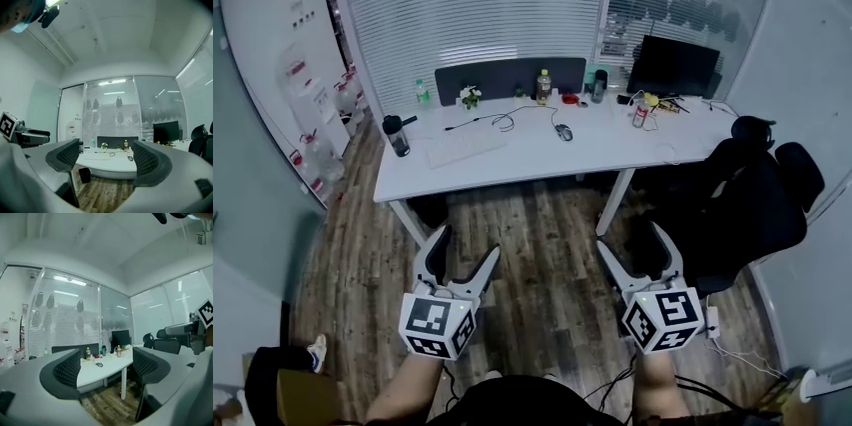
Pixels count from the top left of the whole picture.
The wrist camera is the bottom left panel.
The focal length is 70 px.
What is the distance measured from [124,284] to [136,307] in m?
0.96

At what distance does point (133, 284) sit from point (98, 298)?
59.54 inches

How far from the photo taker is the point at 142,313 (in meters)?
1.88

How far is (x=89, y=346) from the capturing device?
3.718ft

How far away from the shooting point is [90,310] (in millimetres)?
1335

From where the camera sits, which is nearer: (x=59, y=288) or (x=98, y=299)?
(x=59, y=288)

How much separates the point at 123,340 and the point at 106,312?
0.77 metres

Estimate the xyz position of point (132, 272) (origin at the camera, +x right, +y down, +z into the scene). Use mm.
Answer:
(976, -1752, 2087)

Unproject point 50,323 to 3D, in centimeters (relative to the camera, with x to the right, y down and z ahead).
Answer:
(-86.5, 7.4, 86.9)

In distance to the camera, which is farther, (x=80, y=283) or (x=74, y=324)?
(x=80, y=283)

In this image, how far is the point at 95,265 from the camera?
1.52 m

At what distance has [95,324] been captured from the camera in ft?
4.40

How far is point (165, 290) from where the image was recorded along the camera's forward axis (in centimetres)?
136.8

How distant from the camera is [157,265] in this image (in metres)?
1.43

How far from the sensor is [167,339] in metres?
0.88

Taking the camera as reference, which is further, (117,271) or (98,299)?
(117,271)

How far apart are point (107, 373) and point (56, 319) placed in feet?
3.42
